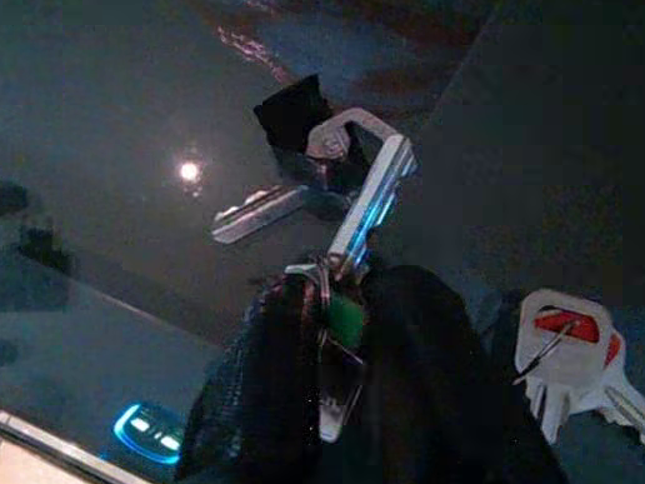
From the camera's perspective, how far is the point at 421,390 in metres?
0.07

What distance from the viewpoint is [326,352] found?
9.2 centimetres

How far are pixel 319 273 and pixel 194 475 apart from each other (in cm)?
4.4

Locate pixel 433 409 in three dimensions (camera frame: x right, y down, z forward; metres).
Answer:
(0.014, 0.021, 0.064)

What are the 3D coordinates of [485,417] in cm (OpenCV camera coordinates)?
(2.0, 2.1, 6.3)

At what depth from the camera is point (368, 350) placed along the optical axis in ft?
0.28

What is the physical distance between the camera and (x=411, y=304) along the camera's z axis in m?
0.08

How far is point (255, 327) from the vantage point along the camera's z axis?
0.250 feet

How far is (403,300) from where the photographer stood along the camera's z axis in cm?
8.0

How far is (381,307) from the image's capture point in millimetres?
83

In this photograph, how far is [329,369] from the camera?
91 millimetres

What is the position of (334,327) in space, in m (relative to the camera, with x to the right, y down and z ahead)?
(0.002, 0.015, 0.093)

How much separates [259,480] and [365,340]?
36 mm

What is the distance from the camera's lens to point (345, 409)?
91mm

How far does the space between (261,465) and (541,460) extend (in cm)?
3.3
